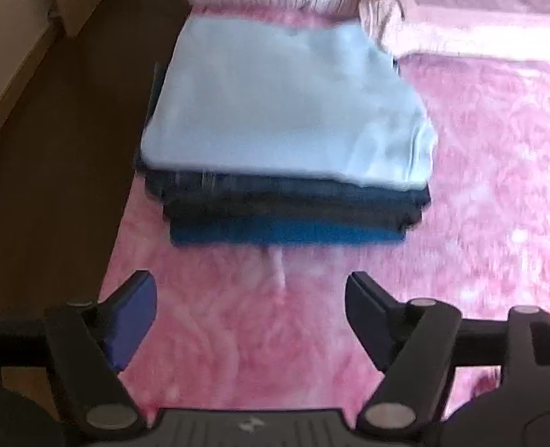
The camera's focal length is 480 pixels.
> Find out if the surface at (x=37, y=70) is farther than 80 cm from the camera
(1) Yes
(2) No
1
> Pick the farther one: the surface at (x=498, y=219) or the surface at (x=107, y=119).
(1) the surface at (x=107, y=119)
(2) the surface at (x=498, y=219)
1
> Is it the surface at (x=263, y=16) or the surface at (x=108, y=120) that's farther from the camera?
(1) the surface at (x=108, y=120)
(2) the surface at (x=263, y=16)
1
